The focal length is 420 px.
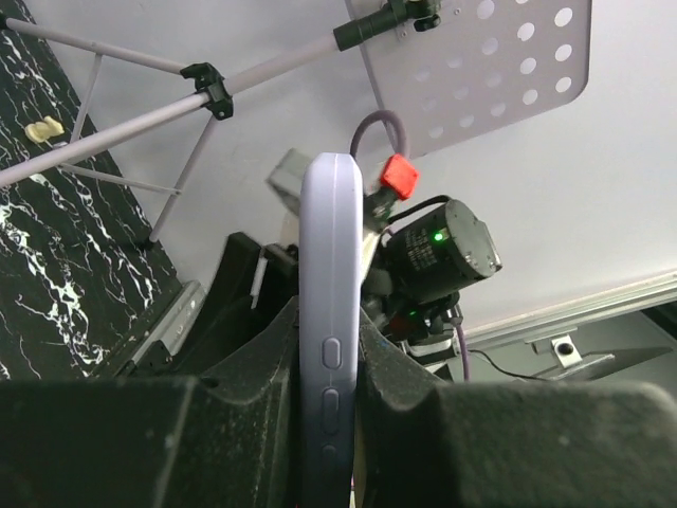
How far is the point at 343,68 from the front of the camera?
623 mm

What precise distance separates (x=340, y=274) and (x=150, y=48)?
28.05 inches

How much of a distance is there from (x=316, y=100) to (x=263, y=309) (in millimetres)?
486

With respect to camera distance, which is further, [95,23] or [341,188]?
[95,23]

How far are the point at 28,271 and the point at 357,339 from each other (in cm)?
51.9

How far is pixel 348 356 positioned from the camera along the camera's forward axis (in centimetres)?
8.1

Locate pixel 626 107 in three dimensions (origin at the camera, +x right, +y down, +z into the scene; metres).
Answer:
(0.458, -0.232, 0.632)

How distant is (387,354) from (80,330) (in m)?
0.533

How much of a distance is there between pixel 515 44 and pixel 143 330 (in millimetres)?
646

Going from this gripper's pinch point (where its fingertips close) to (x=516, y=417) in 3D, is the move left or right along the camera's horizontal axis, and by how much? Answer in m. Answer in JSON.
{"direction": "right", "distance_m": 0.016}

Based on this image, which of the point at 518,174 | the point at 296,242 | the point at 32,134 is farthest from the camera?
the point at 518,174

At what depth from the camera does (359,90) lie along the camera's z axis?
637 mm

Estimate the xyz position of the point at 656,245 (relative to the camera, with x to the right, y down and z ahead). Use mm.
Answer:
(589, -22, 739)

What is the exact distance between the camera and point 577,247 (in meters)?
0.748

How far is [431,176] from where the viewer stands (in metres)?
0.700

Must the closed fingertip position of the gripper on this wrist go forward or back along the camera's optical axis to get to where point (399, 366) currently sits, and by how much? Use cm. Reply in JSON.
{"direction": "back", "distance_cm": 6.4}

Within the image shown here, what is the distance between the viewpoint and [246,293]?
23.9cm

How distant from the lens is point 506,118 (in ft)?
1.866

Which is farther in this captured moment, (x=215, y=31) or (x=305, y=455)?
(x=215, y=31)

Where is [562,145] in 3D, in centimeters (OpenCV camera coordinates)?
(37.5, -18.1, 66.5)

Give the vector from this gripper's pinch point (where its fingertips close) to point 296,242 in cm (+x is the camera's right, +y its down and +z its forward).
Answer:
(-1.8, -2.7, 9.5)

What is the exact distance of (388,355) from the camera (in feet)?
0.304

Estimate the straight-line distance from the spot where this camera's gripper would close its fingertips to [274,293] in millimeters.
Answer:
102

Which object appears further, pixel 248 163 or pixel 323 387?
pixel 248 163

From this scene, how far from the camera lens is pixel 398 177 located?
20.5 centimetres

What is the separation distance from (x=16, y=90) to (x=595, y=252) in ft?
3.094

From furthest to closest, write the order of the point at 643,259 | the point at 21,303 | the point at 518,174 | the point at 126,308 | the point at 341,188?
1. the point at 643,259
2. the point at 518,174
3. the point at 126,308
4. the point at 21,303
5. the point at 341,188
